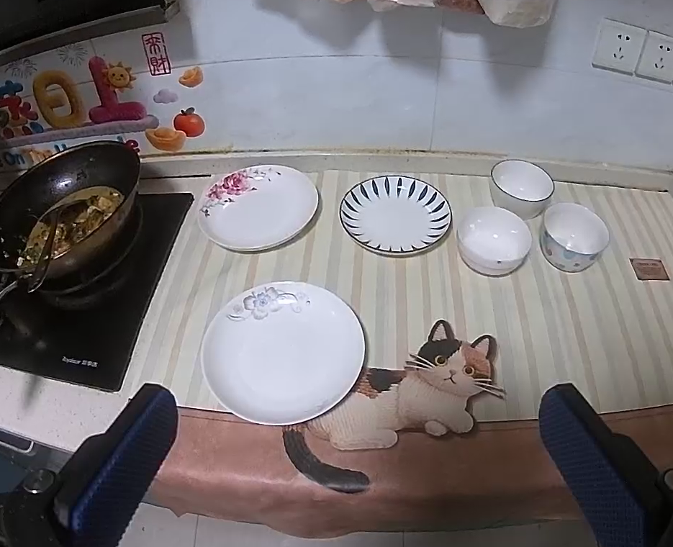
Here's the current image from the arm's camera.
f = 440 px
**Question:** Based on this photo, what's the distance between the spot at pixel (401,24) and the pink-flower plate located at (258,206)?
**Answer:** ~39.8 cm

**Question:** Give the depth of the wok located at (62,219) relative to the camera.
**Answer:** Depth: 67.2 cm.

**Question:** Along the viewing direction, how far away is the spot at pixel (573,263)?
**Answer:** Estimated at 62.3 cm.

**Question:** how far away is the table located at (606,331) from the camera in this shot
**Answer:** Approximately 57.5 cm.

